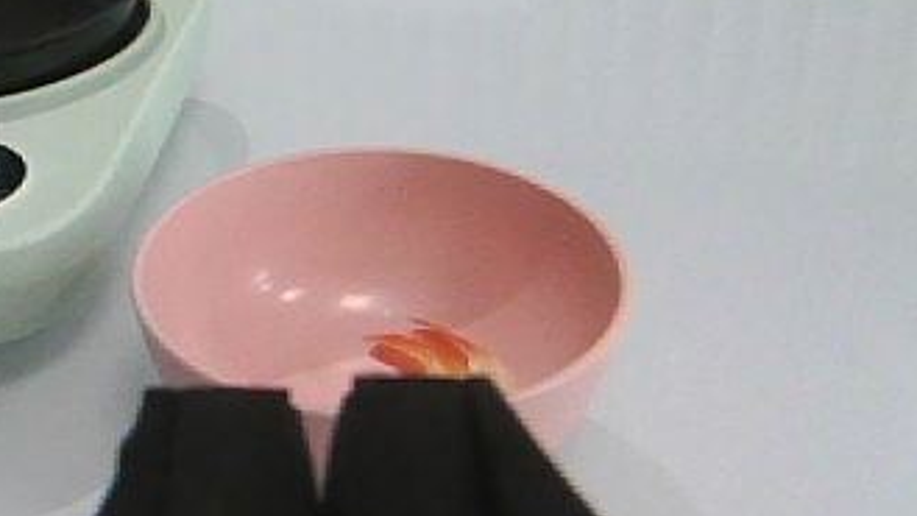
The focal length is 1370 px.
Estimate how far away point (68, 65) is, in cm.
47.1
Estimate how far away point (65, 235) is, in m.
0.392
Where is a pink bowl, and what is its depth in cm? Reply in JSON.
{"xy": [299, 255], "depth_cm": 42.1}
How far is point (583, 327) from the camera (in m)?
0.370
